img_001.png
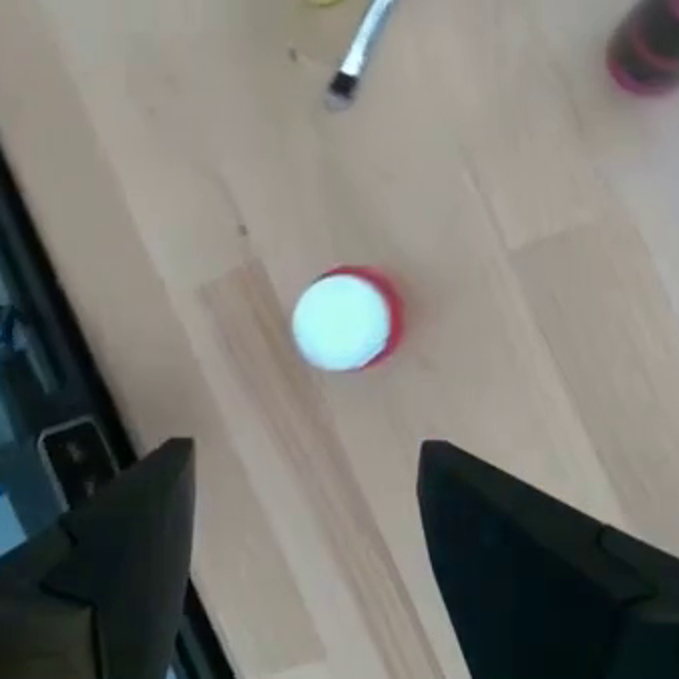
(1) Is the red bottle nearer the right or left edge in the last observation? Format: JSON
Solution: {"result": "right"}
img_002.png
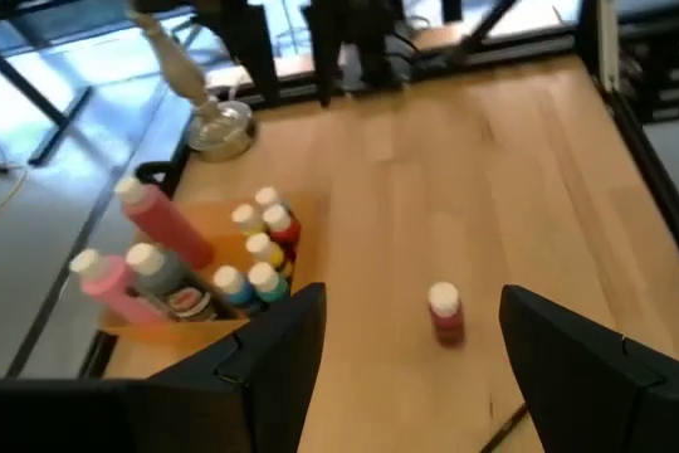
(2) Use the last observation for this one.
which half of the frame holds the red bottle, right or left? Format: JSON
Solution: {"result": "left"}
